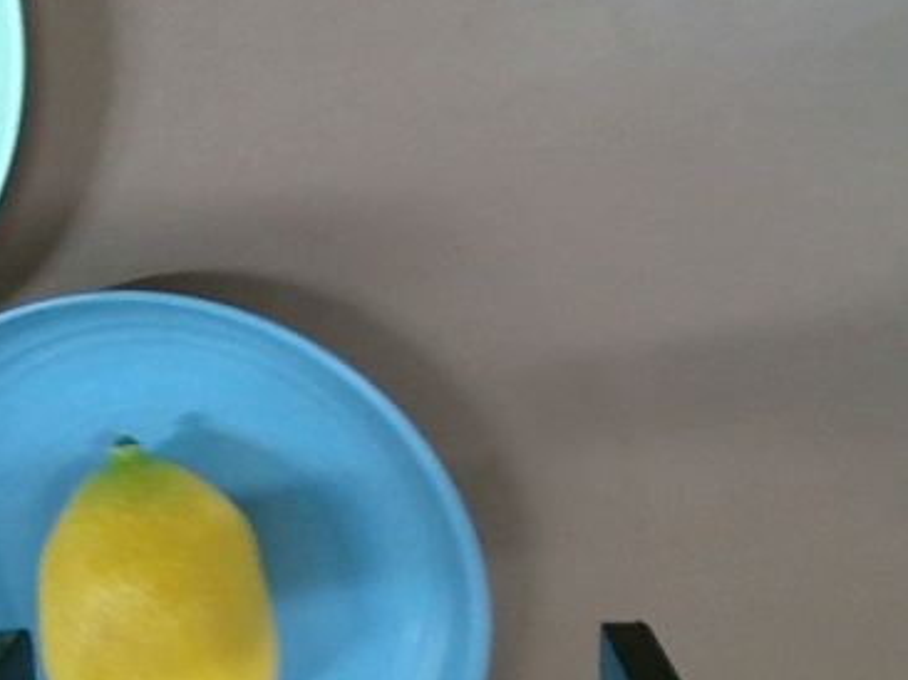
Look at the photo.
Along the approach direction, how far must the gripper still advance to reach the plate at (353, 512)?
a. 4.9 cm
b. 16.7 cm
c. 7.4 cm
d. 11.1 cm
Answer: d
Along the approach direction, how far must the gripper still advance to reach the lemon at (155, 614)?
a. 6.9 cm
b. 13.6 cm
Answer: a
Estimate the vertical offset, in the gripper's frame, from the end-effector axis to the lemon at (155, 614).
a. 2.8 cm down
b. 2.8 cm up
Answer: a
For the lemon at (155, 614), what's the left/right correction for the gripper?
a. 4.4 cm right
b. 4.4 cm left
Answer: b
